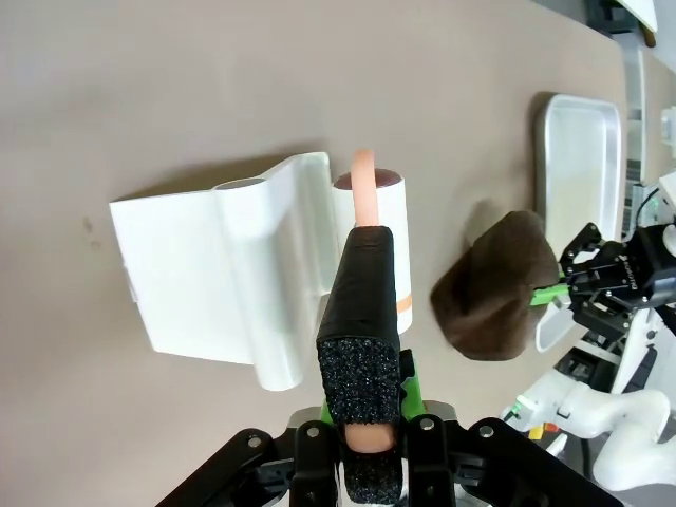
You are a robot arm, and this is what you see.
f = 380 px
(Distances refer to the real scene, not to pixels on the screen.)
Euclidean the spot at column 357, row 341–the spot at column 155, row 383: 21.5 cm.
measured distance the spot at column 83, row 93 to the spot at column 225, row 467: 21.0 cm.
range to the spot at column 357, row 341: 9.0 cm.
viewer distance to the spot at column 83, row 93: 17.4 cm.
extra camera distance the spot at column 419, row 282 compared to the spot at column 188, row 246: 16.1 cm.
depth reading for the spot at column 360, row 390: 9.4 cm.
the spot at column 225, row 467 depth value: 8.4 cm.
